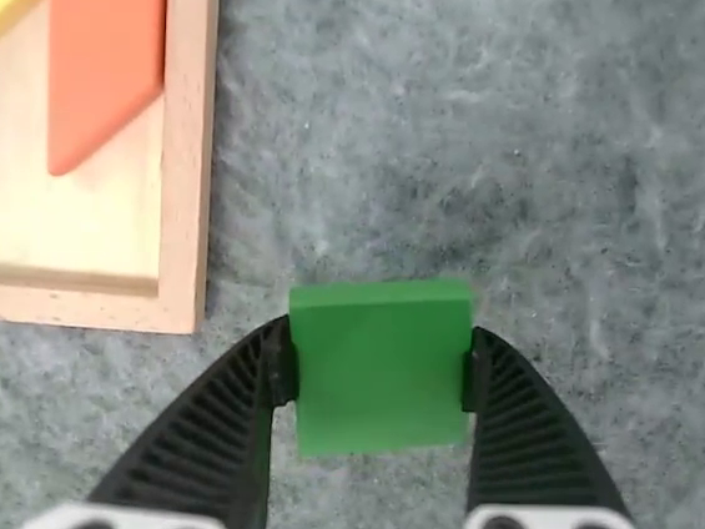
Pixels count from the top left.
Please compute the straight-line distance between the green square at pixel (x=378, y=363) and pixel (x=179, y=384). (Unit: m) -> 0.069 m or so.
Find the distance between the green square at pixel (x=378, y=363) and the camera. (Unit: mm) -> Approximately 126 mm.
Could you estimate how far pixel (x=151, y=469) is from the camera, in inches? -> Close to 3.4 in.
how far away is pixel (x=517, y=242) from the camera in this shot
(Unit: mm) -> The camera is 157 mm from pixel (x=517, y=242).
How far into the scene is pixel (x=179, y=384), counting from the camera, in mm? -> It's 165 mm away.
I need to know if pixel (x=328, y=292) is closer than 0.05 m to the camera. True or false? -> False
